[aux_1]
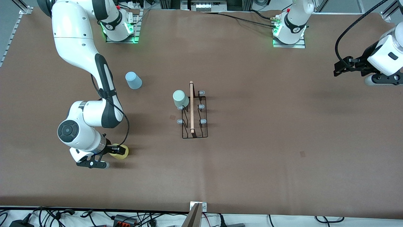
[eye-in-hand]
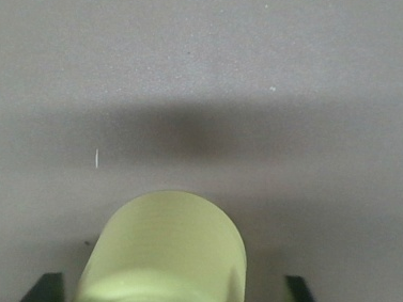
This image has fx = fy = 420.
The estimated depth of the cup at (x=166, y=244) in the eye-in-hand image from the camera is 6 inches.
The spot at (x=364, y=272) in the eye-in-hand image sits 8 inches from the camera.
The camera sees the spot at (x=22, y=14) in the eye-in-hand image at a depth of 8 inches.
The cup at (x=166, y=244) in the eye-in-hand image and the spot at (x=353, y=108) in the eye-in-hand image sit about 5 inches from each other.
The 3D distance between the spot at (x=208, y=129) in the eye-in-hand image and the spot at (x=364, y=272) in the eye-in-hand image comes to 4 inches.
